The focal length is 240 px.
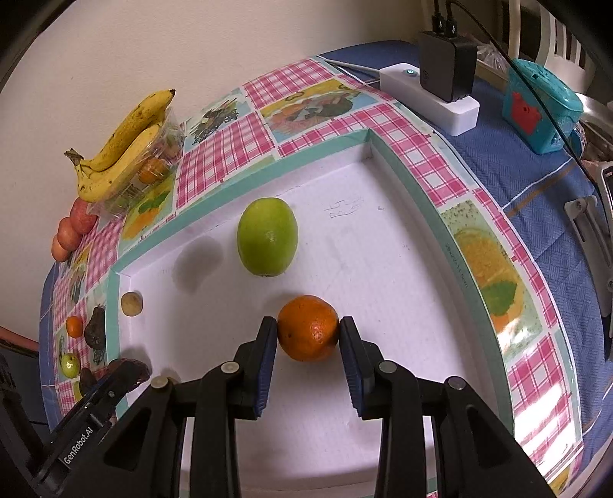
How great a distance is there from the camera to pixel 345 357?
0.320 feet

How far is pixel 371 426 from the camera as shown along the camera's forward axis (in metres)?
0.109

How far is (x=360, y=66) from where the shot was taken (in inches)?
8.99

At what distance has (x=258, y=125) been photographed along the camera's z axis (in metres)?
0.237

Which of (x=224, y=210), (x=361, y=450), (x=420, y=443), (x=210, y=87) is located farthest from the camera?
(x=210, y=87)

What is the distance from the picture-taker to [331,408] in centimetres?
12.0

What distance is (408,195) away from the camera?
0.454 ft

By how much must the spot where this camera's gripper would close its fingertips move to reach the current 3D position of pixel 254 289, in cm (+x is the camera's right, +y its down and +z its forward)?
(-3.7, -1.8, 3.2)

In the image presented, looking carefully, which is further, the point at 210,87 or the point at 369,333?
the point at 210,87

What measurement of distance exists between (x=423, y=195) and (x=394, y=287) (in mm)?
58

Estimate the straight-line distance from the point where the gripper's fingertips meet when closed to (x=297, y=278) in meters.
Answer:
0.037

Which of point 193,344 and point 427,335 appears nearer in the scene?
point 427,335

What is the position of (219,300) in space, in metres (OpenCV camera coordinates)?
(-0.065, 0.028, 0.167)

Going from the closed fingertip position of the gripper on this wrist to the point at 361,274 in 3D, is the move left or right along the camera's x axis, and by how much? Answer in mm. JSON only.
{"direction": "right", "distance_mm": 33}

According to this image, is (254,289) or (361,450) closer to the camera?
(361,450)

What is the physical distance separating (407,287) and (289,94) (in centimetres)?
28.4

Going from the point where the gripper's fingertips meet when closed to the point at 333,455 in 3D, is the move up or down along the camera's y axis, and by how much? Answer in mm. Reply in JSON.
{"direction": "down", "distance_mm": 81}

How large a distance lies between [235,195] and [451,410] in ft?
0.616

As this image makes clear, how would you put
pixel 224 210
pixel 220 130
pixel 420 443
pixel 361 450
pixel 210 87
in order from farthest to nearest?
pixel 210 87
pixel 220 130
pixel 224 210
pixel 361 450
pixel 420 443

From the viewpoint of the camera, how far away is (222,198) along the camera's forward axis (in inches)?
6.87

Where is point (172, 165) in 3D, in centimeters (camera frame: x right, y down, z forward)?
(-18.3, -13.5, 26.7)

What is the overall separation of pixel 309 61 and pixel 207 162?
24.5 cm

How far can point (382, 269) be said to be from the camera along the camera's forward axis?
5.51 inches

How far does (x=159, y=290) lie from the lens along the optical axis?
0.191m

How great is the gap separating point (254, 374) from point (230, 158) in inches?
8.44

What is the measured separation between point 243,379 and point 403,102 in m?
0.273

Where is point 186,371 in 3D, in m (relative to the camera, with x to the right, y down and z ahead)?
(-0.094, 0.086, 0.155)
